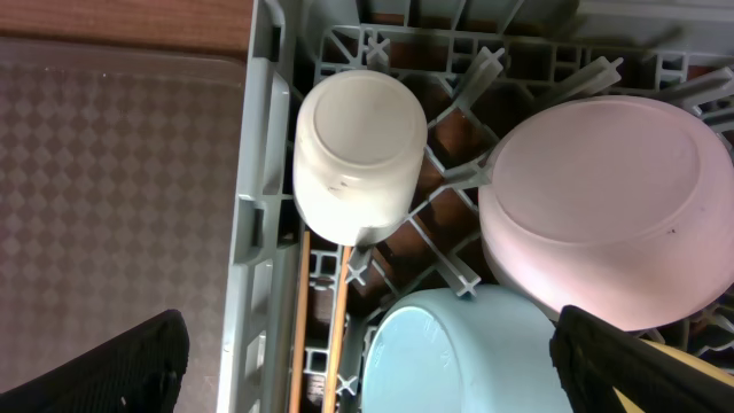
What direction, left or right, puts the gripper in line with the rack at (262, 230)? Should be left.
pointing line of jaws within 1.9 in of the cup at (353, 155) yes
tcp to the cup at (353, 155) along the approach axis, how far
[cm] 7.9 cm more.
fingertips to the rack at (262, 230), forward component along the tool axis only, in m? About 0.096 m, forward only.
